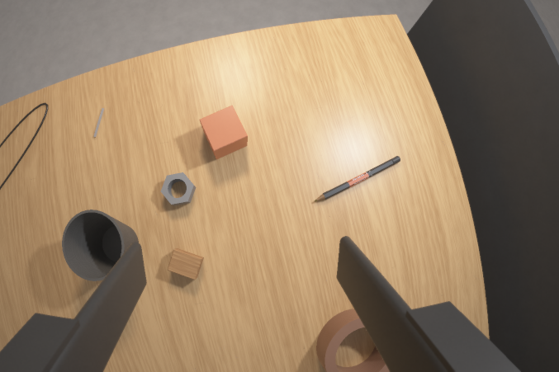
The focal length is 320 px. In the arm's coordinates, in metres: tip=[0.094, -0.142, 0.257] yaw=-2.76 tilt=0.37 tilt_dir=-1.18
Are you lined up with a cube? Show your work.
Cube: pixel (224, 132)
Where the gripper would land: (240, 244)
Error right in the image: about -0.018 m
Error up in the image: about 0.138 m
Image right, in the arm's axes = (cos(yaw), sin(yaw)) = (cos(-2.76), sin(-2.76)) = (-0.928, -0.372)
Image up, in the arm's axes = (-sin(yaw), cos(yaw)) = (0.372, -0.928)
Move = error right * image right + error up * image up = -0.018 * (-0.928, -0.372) + 0.138 * (0.372, -0.928) = (0.068, -0.121) m
New position = tip + move = (0.094, -0.142) + (0.068, -0.121) = (0.162, -0.263) m
Distance to move = sqrt(0.068^2 + (-0.121)^2) = 0.139 m
Lined up (within 0.02 m)? 0.139 >= 0.02, so no
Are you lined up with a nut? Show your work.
Nut: pixel (170, 184)
Where the gripper would land: (240, 244)
Error right in the image: about -0.091 m
Error up in the image: about 0.079 m
Image right, in the arm's axes = (cos(yaw), sin(yaw)) = (cos(-2.76), sin(-2.76)) = (-0.928, -0.372)
Image up, in the arm's axes = (-sin(yaw), cos(yaw)) = (0.372, -0.928)
Move = error right * image right + error up * image up = -0.091 * (-0.928, -0.372) + 0.079 * (0.372, -0.928) = (0.114, -0.039) m
New position = tip + move = (0.094, -0.142) + (0.114, -0.039) = (0.208, -0.181) m
Distance to move = sqrt(0.114^2 + (-0.039)^2) = 0.120 m
Lined up (within 0.02 m)? 0.120 >= 0.02, so no
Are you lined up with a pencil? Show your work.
Pencil: pixel (358, 178)
Where the gripper would land: (240, 244)
Error right in the image: about 0.163 m
Error up in the image: about 0.080 m
Image right, in the arm's axes = (cos(yaw), sin(yaw)) = (cos(-2.76), sin(-2.76)) = (-0.928, -0.372)
Image up, in the arm's axes = (-sin(yaw), cos(yaw)) = (0.372, -0.928)
Move = error right * image right + error up * image up = 0.163 * (-0.928, -0.372) + 0.080 * (0.372, -0.928) = (-0.122, -0.135) m
New position = tip + move = (0.094, -0.142) + (-0.122, -0.135) = (-0.028, -0.277) m
Distance to move = sqrt((-0.122)^2 + (-0.135)^2) = 0.182 m
Lined up (within 0.02 m)? 0.182 >= 0.02, so no
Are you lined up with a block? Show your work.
Block: pixel (185, 263)
Where the gripper would land: (240, 244)
Error right in the image: about -0.071 m
Error up in the image: about -0.023 m
Image right, in the arm's axes = (cos(yaw), sin(yaw)) = (cos(-2.76), sin(-2.76)) = (-0.928, -0.372)
Image up, in the arm's axes = (-sin(yaw), cos(yaw)) = (0.372, -0.928)
Move = error right * image right + error up * image up = -0.071 * (-0.928, -0.372) + (-0.023) * (0.372, -0.928) = (0.057, 0.048) m
New position = tip + move = (0.094, -0.142) + (0.057, 0.048) = (0.151, -0.094) m
Distance to move = sqrt(0.057^2 + 0.048^2) = 0.075 m
Lined up (within 0.02 m)? 0.075 >= 0.02, so no
